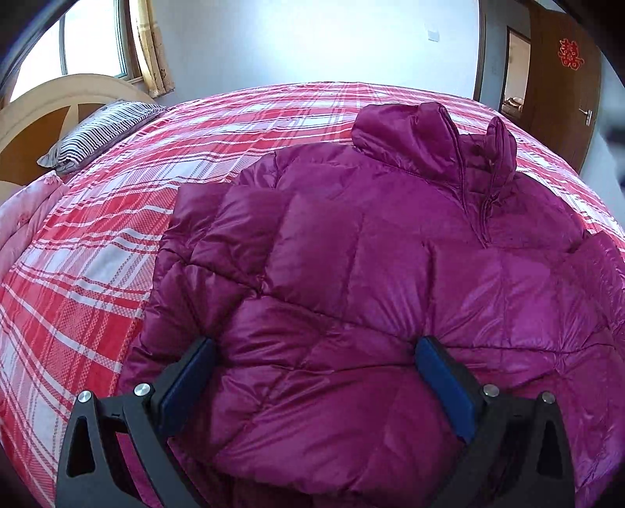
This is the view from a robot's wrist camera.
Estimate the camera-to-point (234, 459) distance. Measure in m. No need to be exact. 0.07 m
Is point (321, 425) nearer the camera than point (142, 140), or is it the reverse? point (321, 425)
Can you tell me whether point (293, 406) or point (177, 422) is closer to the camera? point (177, 422)
